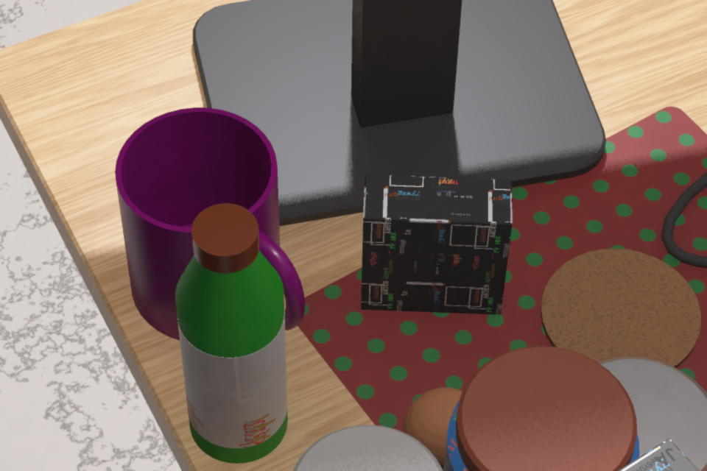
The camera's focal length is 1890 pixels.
Seen from the camera, the box @ (x=435, y=243) lies at a depth of 96.7 cm.
Seen from the camera, the bottle @ (x=233, y=338) lies at a depth of 86.9 cm.
Seen from the camera, the coaster @ (x=621, y=307) lies at a depth of 101.4 cm.
Seen from the camera, the surface at (x=373, y=267) lies at a depth of 98.5 cm.
Seen from the camera, the mug @ (x=184, y=184) lies at a depth of 101.8 cm.
Seen from the camera, the surface at (x=292, y=149) lies at a depth of 107.2 cm.
